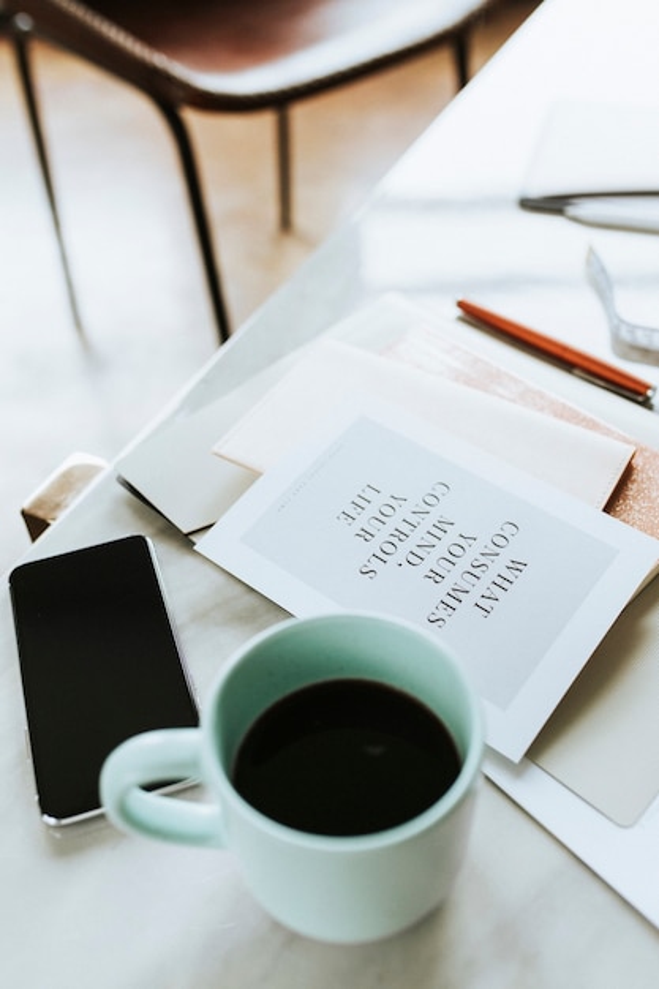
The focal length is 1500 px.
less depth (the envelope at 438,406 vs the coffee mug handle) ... the coffee mug handle
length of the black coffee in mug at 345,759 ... 72 millimetres
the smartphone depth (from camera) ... 572 millimetres
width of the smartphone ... 64 millimetres
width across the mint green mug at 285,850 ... 99 millimetres
